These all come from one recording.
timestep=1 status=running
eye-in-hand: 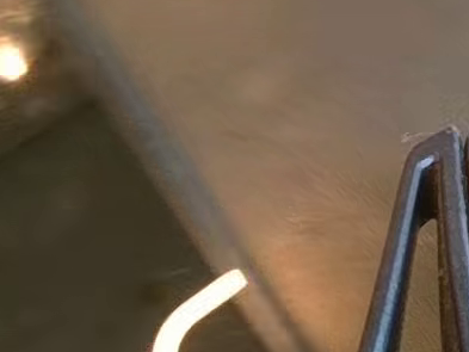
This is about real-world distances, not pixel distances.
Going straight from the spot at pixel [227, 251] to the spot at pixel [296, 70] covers 7 cm.
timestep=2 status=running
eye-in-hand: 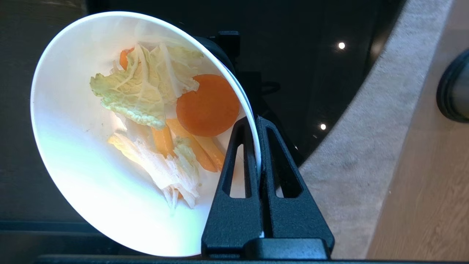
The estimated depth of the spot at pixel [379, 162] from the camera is 76 cm.
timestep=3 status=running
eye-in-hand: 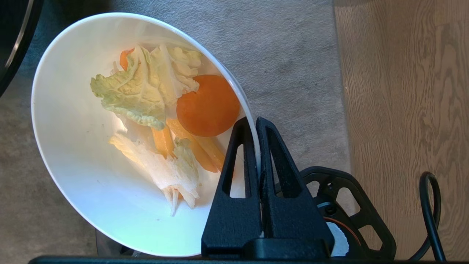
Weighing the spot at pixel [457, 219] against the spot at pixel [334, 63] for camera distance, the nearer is the spot at pixel [334, 63].
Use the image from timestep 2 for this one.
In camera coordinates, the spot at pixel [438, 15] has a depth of 62 cm.
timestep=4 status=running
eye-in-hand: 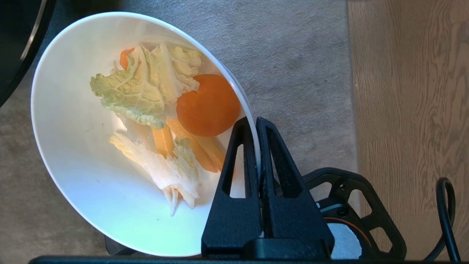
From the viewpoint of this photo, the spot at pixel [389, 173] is 79 cm away.
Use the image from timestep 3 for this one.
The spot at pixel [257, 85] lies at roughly 73 cm from the camera.
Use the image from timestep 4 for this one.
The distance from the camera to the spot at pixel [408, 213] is 83 cm.
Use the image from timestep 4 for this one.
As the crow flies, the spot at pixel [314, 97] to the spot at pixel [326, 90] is 4 cm.
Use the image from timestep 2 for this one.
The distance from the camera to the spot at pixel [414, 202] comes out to 83 cm.
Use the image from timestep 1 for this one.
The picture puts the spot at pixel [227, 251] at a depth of 29 cm.
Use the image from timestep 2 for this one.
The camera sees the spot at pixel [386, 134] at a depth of 73 cm.
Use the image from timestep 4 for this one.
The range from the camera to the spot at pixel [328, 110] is 73 cm.
